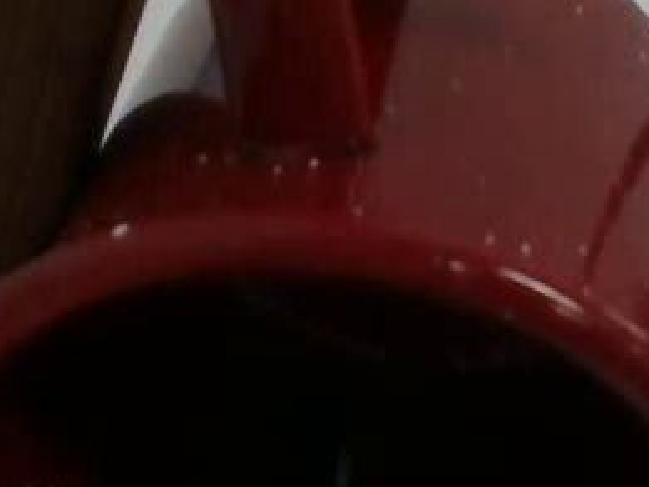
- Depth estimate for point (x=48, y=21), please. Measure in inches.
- Its depth is about 7 in.
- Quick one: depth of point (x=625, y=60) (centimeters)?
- Roughly 19 cm.
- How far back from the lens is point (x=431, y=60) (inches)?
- Approximately 7 in.
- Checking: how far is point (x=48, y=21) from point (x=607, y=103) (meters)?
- Estimated: 0.07 m.
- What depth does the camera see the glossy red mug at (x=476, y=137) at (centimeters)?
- Depth: 16 cm.
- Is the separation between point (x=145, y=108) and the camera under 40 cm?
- yes
